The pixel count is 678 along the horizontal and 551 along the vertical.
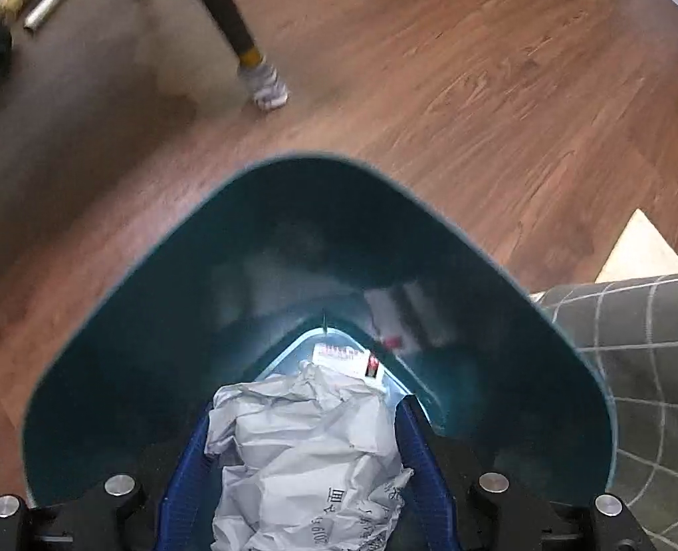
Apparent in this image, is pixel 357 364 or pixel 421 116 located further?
pixel 421 116

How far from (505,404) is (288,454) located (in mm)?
194

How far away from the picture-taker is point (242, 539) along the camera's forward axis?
0.075 meters

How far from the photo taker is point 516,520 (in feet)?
0.201

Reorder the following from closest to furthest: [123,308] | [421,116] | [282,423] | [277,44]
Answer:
1. [282,423]
2. [123,308]
3. [421,116]
4. [277,44]

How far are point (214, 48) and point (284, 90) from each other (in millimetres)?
189

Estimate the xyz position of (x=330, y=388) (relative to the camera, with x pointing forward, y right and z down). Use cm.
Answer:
(10.1, -0.2, 2.9)

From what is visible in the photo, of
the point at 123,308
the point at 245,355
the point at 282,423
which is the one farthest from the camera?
the point at 245,355

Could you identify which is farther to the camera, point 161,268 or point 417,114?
point 417,114

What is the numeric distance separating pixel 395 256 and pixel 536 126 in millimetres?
463

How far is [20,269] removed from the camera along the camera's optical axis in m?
0.469

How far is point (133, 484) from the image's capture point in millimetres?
70

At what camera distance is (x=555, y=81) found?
0.567m

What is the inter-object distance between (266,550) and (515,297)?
13.6 cm

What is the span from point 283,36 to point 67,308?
534 mm

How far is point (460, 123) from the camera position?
53.0 cm

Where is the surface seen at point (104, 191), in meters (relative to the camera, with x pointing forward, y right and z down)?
(0.504, -0.329, -0.123)

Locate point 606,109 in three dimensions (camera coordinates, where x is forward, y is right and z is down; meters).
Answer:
(0.552, 0.465, -0.290)

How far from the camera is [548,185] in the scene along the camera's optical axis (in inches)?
19.66

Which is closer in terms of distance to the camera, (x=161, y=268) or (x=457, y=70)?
(x=161, y=268)

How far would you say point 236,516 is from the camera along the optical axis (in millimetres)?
80

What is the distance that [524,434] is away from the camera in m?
0.210

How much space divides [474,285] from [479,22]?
665 mm
